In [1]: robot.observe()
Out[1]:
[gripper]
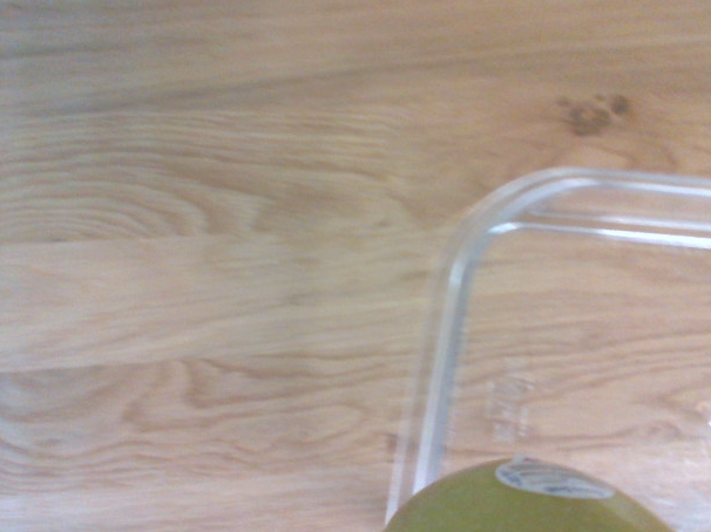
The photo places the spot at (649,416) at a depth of 31.8 centimeters.
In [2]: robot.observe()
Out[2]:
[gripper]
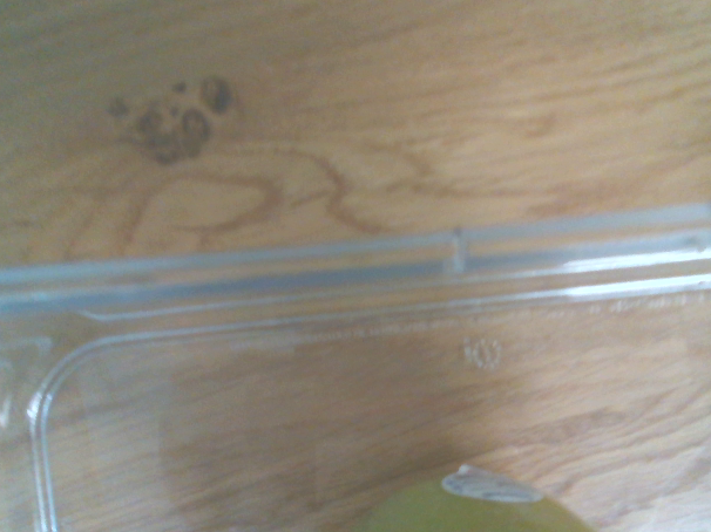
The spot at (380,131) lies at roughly 20.4 centimeters from the camera.
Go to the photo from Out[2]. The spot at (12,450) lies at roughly 21.4 centimeters from the camera.
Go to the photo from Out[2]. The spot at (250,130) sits 20.2 centimeters from the camera.
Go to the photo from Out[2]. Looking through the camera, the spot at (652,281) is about 21.5 centimeters away.
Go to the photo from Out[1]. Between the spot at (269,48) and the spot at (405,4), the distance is 6.1 centimeters.
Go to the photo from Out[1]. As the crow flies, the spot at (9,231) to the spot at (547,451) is 24.9 centimeters.
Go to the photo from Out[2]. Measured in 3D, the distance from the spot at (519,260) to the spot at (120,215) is 11.6 centimeters.
